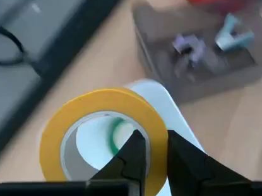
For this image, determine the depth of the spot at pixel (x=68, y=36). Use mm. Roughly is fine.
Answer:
337 millimeters
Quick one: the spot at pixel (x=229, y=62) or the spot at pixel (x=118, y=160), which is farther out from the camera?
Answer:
the spot at pixel (x=229, y=62)
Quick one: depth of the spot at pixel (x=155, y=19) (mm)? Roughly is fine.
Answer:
302 millimeters
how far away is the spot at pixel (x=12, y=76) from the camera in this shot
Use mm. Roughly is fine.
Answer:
316 millimeters
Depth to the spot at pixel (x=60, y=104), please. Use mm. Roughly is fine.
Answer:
295 millimeters
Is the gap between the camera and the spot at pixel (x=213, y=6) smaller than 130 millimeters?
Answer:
nope
